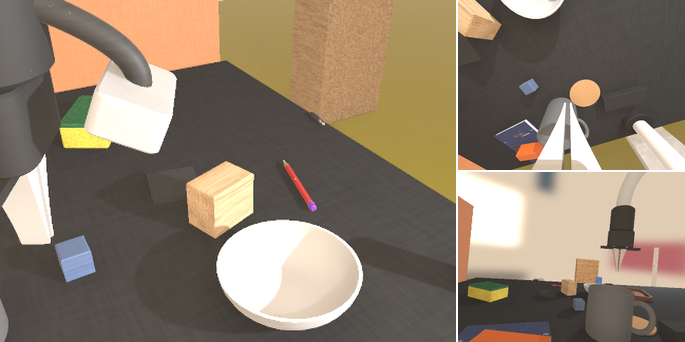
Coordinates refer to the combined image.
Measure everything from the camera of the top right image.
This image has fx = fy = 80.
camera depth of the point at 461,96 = 228 millimeters.
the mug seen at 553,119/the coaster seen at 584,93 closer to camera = The mug.
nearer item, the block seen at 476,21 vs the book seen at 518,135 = The block.
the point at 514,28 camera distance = 167 millimeters.
